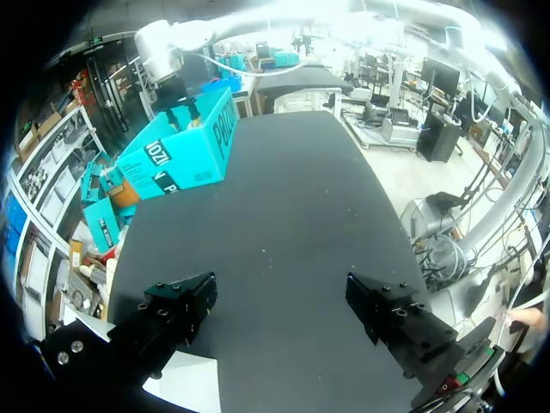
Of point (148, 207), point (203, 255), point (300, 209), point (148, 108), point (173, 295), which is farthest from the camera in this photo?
point (148, 108)

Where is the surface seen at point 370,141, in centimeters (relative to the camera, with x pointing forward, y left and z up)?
(163.5, -94.6, 73.9)

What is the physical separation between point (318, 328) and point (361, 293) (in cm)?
19.2

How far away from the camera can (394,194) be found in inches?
50.44

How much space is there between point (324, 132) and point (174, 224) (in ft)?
1.693

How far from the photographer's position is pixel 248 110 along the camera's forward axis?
47.93 inches

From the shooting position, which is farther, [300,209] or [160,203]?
[160,203]

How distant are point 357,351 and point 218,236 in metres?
0.321

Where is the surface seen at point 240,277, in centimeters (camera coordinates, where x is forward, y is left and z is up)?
(28.7, 6.7, -10.9)

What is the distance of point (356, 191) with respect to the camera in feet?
1.243

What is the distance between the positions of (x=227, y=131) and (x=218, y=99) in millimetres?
237

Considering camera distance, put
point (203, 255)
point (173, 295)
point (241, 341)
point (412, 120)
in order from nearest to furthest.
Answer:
point (173, 295) → point (241, 341) → point (203, 255) → point (412, 120)

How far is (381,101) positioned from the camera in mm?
1704

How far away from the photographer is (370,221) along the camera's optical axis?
0.328 m

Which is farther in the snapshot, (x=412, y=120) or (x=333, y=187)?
(x=412, y=120)

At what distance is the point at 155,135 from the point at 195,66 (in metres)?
1.198

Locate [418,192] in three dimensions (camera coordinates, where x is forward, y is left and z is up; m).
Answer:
(1.282, -1.232, 0.178)

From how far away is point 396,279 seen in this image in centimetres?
25.2

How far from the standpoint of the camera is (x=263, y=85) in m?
1.092

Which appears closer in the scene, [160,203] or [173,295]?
[173,295]

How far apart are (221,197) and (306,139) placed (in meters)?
0.310

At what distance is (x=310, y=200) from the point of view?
1.228ft

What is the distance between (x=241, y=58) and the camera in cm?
141.4
